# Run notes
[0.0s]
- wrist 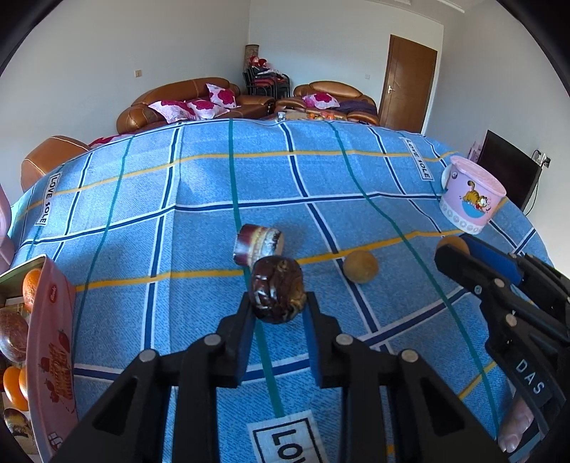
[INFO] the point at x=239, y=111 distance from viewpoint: 2.240 m
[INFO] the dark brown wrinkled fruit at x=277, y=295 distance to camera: 0.102 m
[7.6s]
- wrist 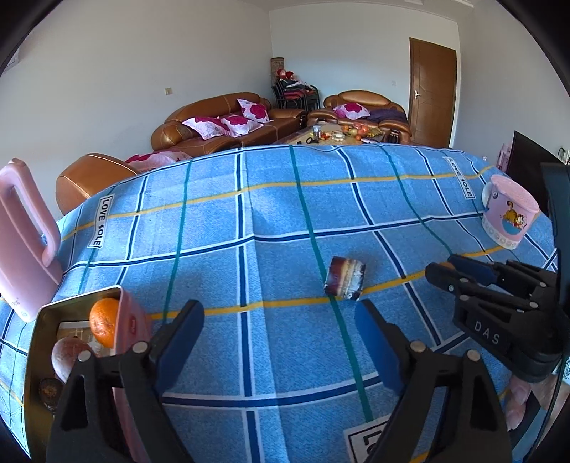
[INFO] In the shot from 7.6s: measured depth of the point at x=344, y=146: 0.310 m
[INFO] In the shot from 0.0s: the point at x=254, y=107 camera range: 2.464 m
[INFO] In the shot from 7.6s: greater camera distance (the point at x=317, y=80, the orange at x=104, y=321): the point at x=317, y=80
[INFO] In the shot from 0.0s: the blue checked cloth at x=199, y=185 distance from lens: 0.223 m
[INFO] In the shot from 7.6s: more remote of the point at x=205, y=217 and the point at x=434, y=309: the point at x=205, y=217
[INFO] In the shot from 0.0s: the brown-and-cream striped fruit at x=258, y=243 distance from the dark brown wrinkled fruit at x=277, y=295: 0.053 m
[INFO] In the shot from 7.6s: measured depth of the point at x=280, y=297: 0.181 m
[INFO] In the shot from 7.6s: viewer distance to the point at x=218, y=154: 0.303 m
